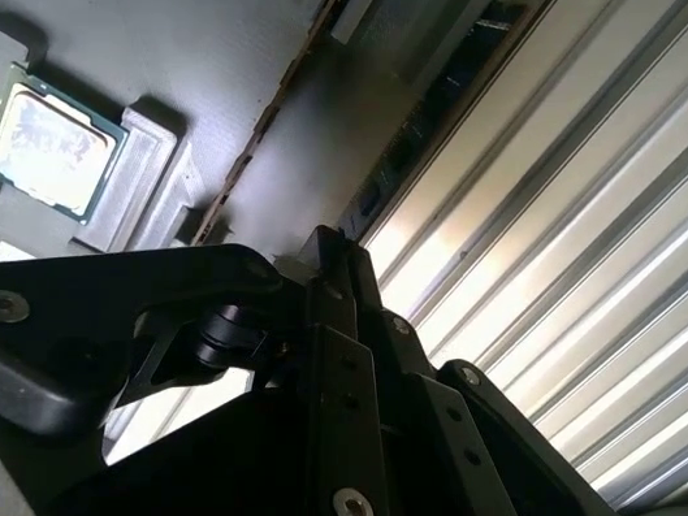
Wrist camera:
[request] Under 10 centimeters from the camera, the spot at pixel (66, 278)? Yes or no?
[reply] yes
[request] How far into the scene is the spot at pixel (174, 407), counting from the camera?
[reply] 22.9 centimeters
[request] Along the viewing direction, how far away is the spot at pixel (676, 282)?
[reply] 20.9 centimeters
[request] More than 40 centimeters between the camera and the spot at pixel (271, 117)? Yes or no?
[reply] no
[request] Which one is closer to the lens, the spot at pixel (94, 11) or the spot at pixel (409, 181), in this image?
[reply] the spot at pixel (94, 11)
